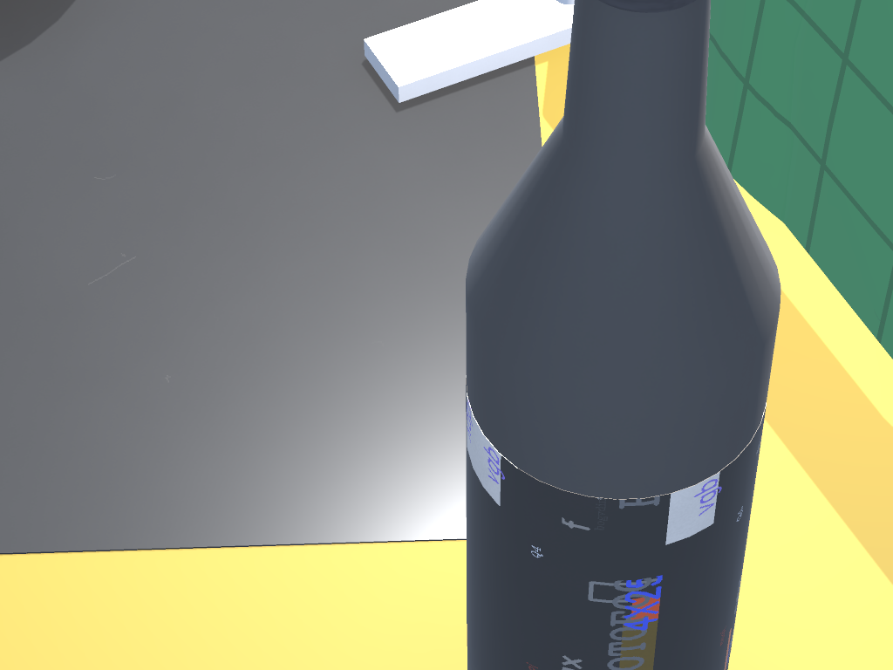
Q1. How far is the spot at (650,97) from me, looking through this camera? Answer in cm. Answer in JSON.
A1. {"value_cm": 50.4}

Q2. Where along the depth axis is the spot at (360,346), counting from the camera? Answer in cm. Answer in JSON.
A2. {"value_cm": 80.4}

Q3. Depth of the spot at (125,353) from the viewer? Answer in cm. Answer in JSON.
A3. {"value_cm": 80.3}

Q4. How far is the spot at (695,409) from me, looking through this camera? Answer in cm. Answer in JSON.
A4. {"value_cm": 55.1}

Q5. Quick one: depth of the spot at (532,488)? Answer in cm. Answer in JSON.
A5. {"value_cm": 57.9}

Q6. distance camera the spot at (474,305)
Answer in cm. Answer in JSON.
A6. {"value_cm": 56.2}

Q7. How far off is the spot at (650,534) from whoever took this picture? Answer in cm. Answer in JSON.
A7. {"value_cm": 58.3}

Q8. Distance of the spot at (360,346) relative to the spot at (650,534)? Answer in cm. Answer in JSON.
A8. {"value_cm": 23.9}

